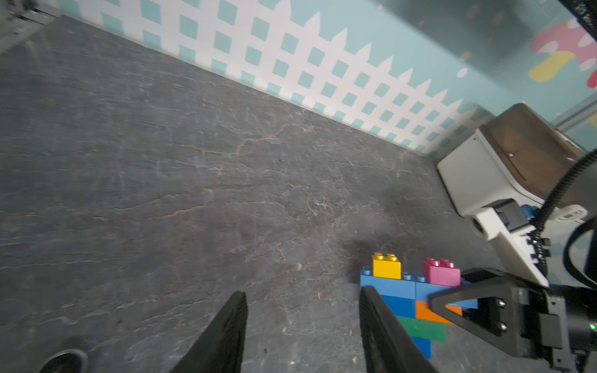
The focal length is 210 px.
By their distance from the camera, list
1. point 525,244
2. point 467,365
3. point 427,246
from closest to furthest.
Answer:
point 525,244 < point 467,365 < point 427,246

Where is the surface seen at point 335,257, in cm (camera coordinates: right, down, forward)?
(5.4, 9.5, 30.8)

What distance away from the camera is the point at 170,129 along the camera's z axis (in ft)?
0.998

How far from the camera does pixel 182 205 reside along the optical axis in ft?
0.837

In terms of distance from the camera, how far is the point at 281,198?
1.056 feet

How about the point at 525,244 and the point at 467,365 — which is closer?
the point at 525,244

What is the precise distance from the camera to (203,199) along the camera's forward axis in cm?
27.0

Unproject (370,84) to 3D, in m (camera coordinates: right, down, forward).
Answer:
(0.171, -0.226, 0.503)

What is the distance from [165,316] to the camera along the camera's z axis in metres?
0.196

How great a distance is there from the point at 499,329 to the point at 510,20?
54.4 centimetres

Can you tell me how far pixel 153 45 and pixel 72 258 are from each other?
38.6cm

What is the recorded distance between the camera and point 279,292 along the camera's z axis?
25.0 cm

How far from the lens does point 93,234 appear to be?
0.674ft

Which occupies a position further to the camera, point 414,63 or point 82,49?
point 414,63

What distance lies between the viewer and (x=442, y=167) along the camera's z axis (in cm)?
59.0

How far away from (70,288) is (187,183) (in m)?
0.133

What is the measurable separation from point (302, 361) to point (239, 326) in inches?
7.08

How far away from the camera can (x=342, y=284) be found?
0.289 meters

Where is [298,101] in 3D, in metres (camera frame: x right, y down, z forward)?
(0.000, -0.194, 0.517)

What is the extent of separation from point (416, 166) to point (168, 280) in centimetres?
58.1

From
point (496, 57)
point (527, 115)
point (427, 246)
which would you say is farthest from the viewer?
point (496, 57)

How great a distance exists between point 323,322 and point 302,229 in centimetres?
11.0

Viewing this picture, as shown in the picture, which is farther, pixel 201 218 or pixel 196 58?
pixel 196 58
